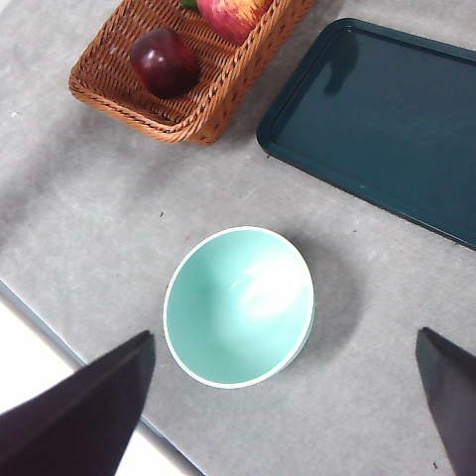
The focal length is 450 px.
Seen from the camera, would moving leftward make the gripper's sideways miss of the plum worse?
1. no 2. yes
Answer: 1
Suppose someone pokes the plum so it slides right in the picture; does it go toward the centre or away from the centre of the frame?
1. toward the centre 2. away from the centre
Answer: 1
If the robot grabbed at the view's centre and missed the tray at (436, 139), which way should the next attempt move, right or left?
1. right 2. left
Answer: 1
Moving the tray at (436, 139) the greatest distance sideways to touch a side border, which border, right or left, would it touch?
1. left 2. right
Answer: 1
